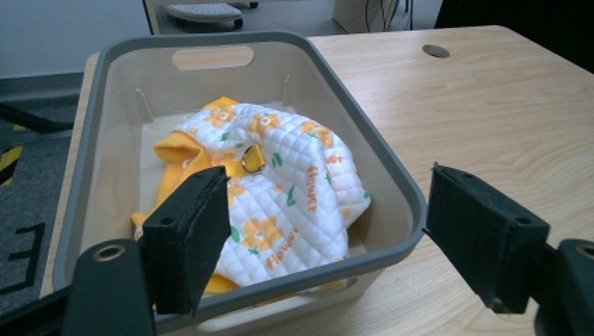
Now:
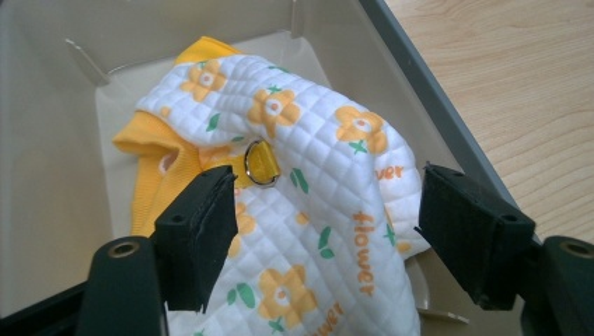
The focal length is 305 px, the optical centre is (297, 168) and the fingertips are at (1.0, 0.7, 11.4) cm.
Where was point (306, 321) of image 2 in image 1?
[273, 246]
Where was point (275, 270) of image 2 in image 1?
[256, 220]
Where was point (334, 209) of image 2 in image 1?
[296, 170]
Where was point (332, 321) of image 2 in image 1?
[291, 238]
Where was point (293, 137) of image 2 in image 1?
[275, 134]
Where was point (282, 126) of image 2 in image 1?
[269, 129]
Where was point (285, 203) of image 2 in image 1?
[267, 182]
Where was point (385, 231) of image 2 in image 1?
[325, 176]
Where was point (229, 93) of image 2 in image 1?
[237, 120]
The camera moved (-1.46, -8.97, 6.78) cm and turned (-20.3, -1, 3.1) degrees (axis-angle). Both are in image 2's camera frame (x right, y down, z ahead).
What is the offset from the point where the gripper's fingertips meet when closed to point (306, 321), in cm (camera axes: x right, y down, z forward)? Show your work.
In image 1: (273, 246)
Lens distortion: small
Without the rotation = (273, 246) rotated by (20.3, 1, -3.1) degrees = (280, 137)
Disparity in y = 137 - 321 = -184 px
Pixels from centre = 137 - 168 = -31 px
Depth = (focal length × move down - pixels from centre × move ahead) / disparity = (305 × (-8.97) - (-31) × 6.78) / (-184) = (-2735.85 - (-210.18)) / (-184) = -2525.67 / (-184) = 13.7 cm
Right of the camera = (x - centre x) × depth / focal length = (306 - 297) × 13.7 / 305 = 0.4 cm
Down from the camera = (y - centre y) × depth / focal length = (321 - 168) × 13.7 / 305 = 6.9 cm
From the fingertips = (right, down, depth) - fingertips = (0.4, 6.9, 13.7) - (1.0, 0.7, 11.4) = (-0.6, 6.2, 2.3) cm
Is that point where the fingertips would close? no
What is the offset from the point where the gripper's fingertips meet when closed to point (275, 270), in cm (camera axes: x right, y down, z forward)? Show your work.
In image 1: (256, 220)
Lens distortion: small
Without the rotation = (256, 220) rotated by (20.3, 1, -3.1) degrees = (261, 113)
Disparity in y = 113 - 270 = -157 px
Pixels from centre = 113 - 168 = -55 px
Depth = (focal length × move down - pixels from centre × move ahead) / disparity = (305 × (-8.97) - (-55) × 6.78) / (-157) = (-2735.85 - (-372.9)) / (-157) = -2362.95 / (-157) = 15.1 cm
Right of the camera = (x - centre x) × depth / focal length = (275 - 297) × 15.1 / 305 = -1.1 cm
Down from the camera = (y - centre y) × depth / focal length = (270 - 168) × 15.1 / 305 = 5.0 cm
From the fingertips = (right, down, depth) - fingertips = (-1.1, 5.0, 15.1) - (1.0, 0.7, 11.4) = (-2.1, 4.3, 3.7) cm
Is that point where the fingertips would close? no
